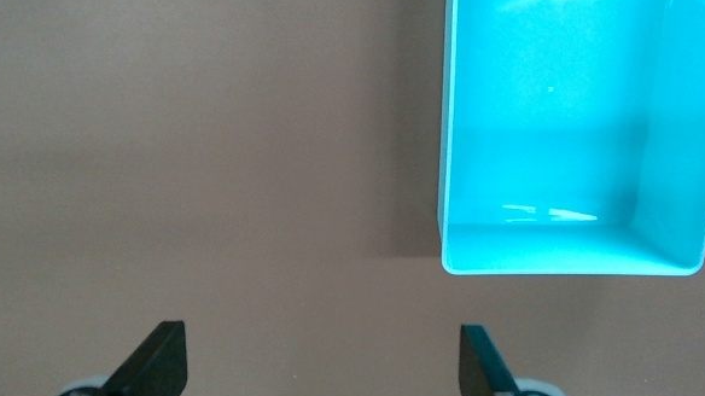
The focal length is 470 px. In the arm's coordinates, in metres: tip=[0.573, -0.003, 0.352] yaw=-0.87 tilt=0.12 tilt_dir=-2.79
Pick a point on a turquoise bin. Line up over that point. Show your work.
Turquoise bin: pixel (594, 3)
Spot straight below the gripper: (357, 146)
Error right in the picture ≈ 0.238 m
Error up in the picture ≈ 0.147 m
Picture right, in the arm's axes = (cos(yaw), sin(yaw)) = (cos(-0.87), sin(-0.87)) = (0.645, -0.764)
Picture up, in the arm's axes = (-sin(yaw), cos(yaw)) = (0.764, 0.645)
Move = error right · picture right + error up · picture up = 0.238 · (0.645, -0.764) + 0.147 · (0.764, 0.645) = (0.266, -0.087) m
New position = tip + move = (0.573, -0.003) + (0.266, -0.087) = (0.839, -0.090) m
Distance to move = √(0.266² + (-0.087)²) = 0.280 m
Already lined up (within 0.02 m)? 0.280 ≥ 0.02, so no
